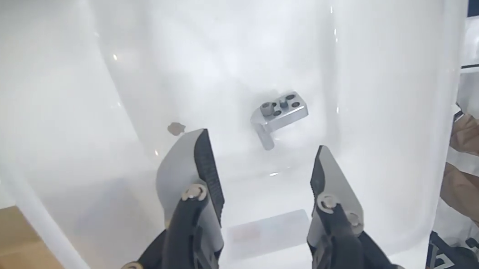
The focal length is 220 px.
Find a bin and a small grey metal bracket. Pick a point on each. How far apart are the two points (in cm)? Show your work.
Bin: pixel (100, 59), depth ≈ 14.8 cm
Small grey metal bracket: pixel (280, 116), depth ≈ 15.8 cm
Difference in the image plane ≈ 13.4 cm
Depth difference = 15.8 - 14.8 = 1.0 cm
Distance = √(difference in the image plane² + depth difference²) = √(13.4² + 1.0²) = 13.4 cm
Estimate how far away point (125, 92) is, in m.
0.16
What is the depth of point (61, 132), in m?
0.16
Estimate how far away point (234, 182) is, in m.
0.20
